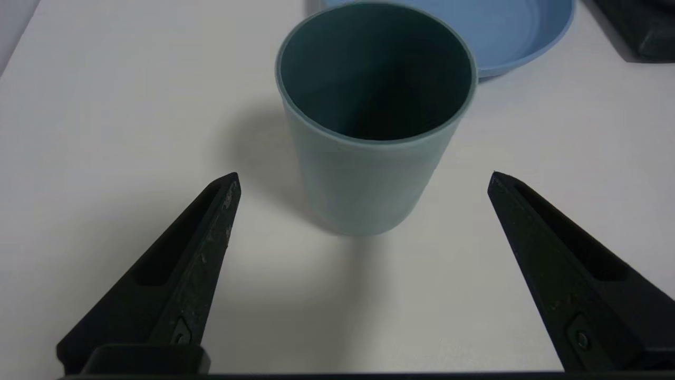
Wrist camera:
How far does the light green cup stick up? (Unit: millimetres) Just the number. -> 105
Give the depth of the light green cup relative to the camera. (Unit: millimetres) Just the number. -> 179
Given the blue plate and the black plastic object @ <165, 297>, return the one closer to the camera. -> black plastic object
